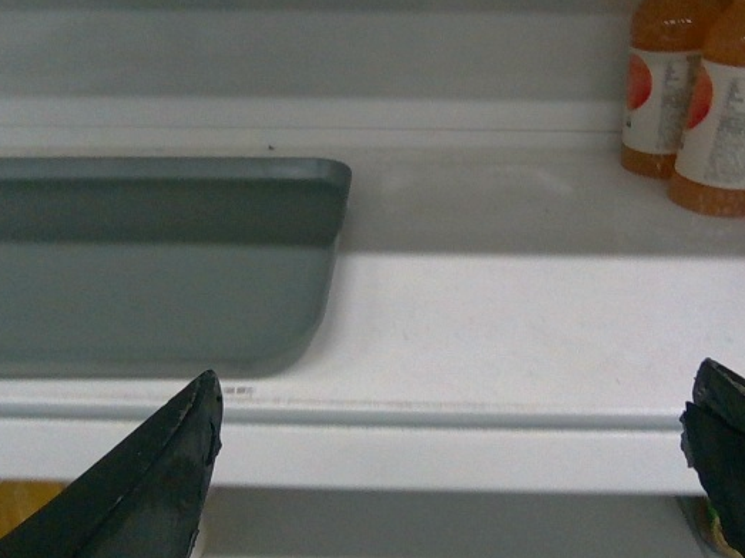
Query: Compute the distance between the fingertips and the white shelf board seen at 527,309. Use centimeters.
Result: I'd put it at 23 cm.
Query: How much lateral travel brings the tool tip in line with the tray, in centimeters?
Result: Roughly 11 cm left for the tray.
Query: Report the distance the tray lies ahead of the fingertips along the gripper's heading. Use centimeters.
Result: That'd be 19 cm.
